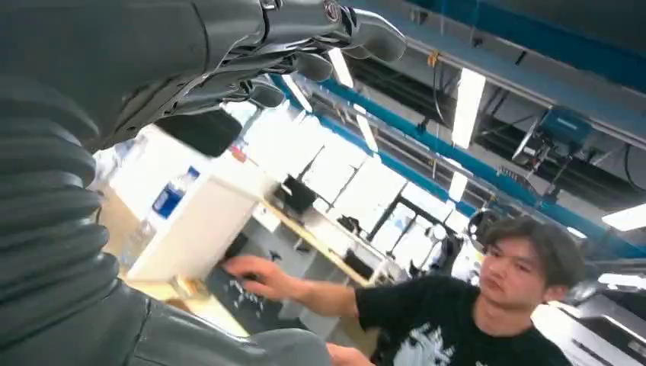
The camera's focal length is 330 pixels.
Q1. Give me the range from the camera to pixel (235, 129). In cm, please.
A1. 73.2cm

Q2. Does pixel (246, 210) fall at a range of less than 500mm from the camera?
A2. no

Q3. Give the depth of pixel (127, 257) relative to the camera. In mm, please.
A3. 594mm

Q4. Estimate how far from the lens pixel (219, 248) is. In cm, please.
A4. 73.1cm

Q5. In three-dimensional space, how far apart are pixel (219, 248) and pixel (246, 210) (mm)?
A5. 104mm

